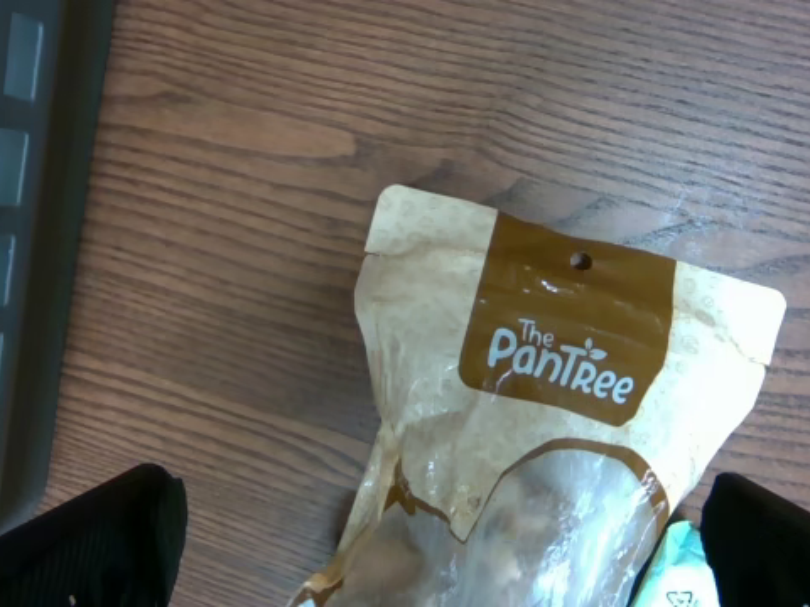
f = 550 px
Query: Tell me how much farther the gripper must advance to line up with the brown paper snack pouch at pixel column 567, row 351. In meters, please.
Result: 0.088
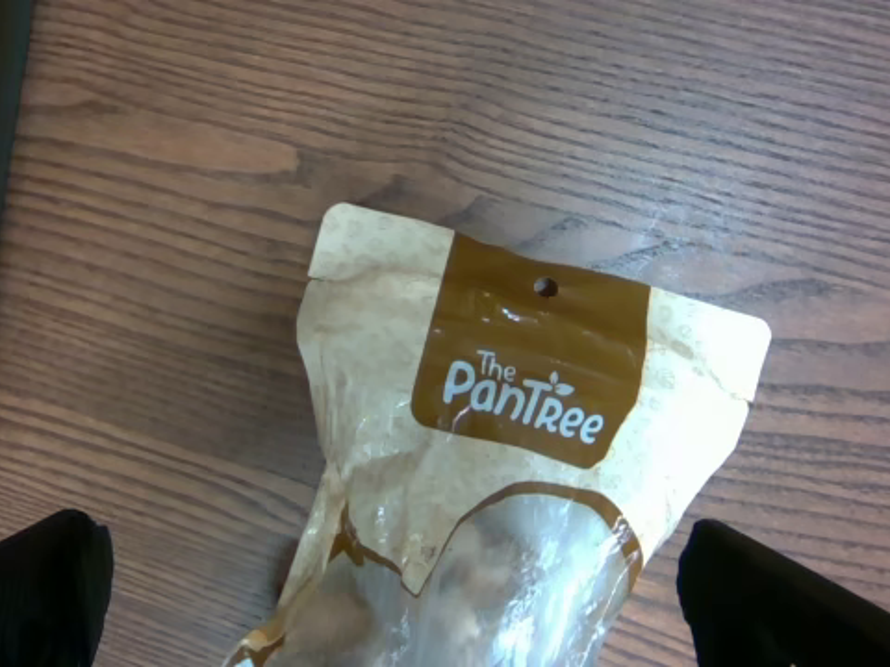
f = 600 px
Query: Tell me how much farther the gripper must advance to line up with the packet at pixel column 536, row 386. In meters, please.
Result: 0.088
